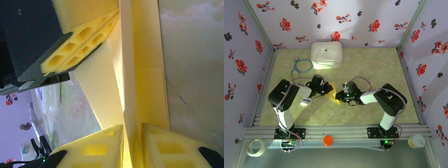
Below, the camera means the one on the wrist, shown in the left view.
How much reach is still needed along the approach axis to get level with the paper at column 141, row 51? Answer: The paper at column 141, row 51: 2.0 centimetres.
